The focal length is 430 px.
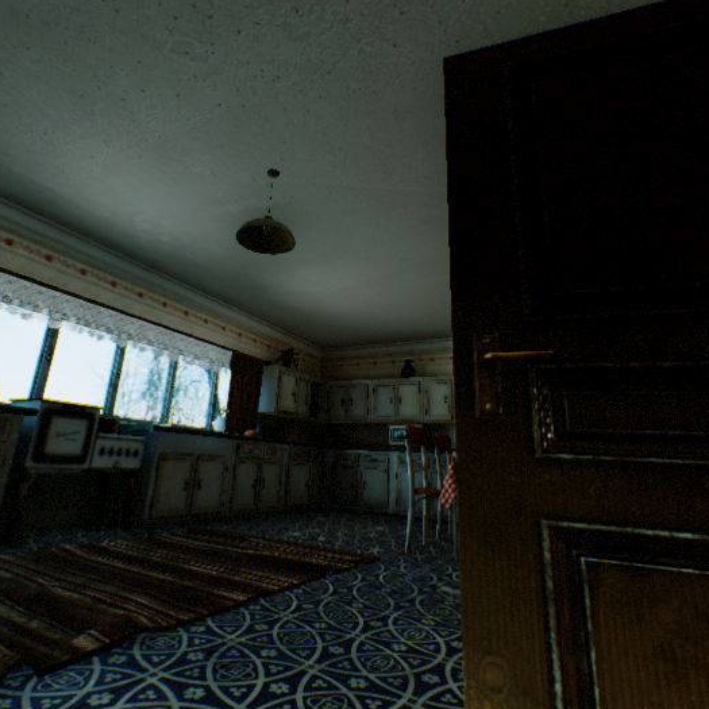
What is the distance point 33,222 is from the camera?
4.38m

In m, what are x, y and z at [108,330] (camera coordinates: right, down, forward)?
(-3.15, -0.33, 5.32)

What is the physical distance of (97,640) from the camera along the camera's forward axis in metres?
1.87

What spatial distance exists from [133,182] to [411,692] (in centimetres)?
422

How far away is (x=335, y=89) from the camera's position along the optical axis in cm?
278

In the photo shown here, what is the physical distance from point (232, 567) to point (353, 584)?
904 millimetres

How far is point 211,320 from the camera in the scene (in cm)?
678

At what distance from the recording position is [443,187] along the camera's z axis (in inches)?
150

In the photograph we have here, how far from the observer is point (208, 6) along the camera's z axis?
2.23 metres

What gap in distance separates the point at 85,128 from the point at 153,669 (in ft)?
11.7

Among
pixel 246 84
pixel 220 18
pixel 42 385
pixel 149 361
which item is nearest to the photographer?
pixel 220 18

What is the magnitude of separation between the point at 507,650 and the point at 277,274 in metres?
5.21

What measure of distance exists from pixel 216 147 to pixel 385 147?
136 cm

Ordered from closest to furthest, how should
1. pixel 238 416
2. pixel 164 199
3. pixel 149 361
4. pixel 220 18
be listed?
pixel 220 18
pixel 164 199
pixel 238 416
pixel 149 361

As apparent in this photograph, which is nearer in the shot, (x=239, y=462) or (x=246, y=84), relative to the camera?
(x=246, y=84)

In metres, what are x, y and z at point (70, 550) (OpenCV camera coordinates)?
(-2.25, 1.53, 3.39)

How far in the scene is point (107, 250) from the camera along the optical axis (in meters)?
5.10

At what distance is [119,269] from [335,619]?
15.8 feet

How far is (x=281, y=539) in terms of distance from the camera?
458 centimetres

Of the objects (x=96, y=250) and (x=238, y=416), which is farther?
(x=238, y=416)

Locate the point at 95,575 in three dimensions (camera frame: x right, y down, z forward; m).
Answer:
(-1.70, 1.43, 2.82)

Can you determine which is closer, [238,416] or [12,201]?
[12,201]

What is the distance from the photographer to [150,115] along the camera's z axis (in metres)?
3.00
